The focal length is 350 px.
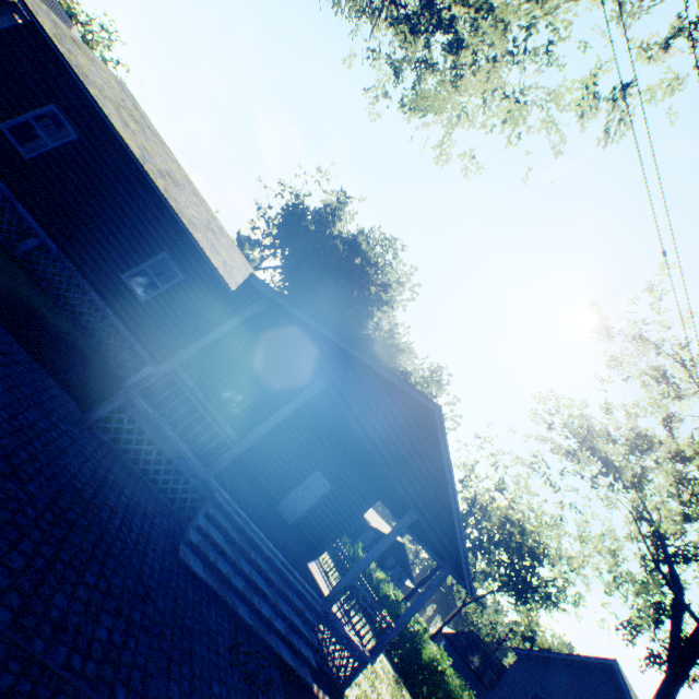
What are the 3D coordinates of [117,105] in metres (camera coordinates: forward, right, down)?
(11.72, -7.78, -8.18)

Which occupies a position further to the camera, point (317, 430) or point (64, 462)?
point (317, 430)

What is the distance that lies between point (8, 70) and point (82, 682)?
14908 millimetres

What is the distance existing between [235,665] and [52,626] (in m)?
3.63

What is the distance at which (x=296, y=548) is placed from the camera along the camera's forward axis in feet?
39.0

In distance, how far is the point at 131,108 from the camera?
533 inches

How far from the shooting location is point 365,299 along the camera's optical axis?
44.4 metres

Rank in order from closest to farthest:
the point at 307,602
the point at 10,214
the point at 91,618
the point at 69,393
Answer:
1. the point at 91,618
2. the point at 69,393
3. the point at 307,602
4. the point at 10,214

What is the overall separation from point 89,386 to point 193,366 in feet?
13.3

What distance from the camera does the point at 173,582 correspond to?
19.5ft

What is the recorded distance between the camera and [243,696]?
18.0 ft

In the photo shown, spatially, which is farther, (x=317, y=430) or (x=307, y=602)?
(x=317, y=430)

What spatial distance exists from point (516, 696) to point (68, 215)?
39.6 metres

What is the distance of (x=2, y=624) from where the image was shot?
3.11 meters

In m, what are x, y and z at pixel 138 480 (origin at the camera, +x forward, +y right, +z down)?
(7.45, -4.50, 2.78)

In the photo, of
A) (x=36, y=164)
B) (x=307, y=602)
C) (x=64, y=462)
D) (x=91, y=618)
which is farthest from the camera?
(x=36, y=164)

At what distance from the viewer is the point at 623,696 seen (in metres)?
23.2

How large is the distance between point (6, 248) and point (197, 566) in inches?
419

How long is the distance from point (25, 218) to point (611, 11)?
62.7 feet

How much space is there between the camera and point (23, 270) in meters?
10.2

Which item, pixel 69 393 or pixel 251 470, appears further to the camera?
pixel 251 470

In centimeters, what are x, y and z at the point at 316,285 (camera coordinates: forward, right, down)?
(4609, -439, -843)

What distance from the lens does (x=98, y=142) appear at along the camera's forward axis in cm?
1095
